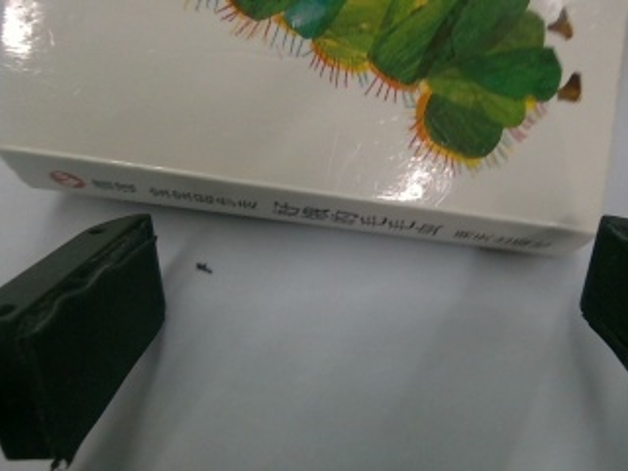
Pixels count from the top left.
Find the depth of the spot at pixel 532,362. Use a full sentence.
The estimated depth of the spot at pixel 532,362 from the camera is 10 cm.
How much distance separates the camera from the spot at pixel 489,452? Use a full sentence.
Along the camera's viewing axis, the spot at pixel 489,452 is 9 cm out.
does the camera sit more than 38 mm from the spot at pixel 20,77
yep
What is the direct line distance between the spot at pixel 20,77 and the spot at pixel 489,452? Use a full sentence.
The Euclidean distance from the spot at pixel 20,77 to the spot at pixel 489,452 measures 11 cm.
